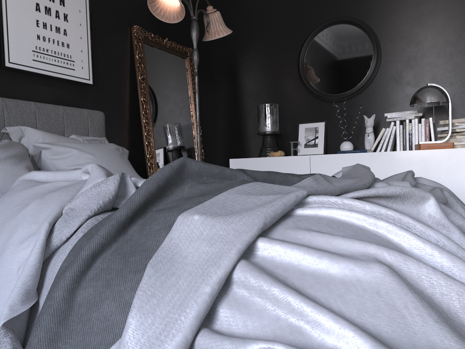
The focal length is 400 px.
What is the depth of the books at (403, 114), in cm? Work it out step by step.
Edge pixels: (384, 115), (422, 112)
True span ≈ 38.1 cm
Span in pixels = √((422 − 384)² + (115 − 112)²) = 38 px
Depth = focal length × true span / span in pixels = 400 × 38.1 / 38 = 401.1 cm
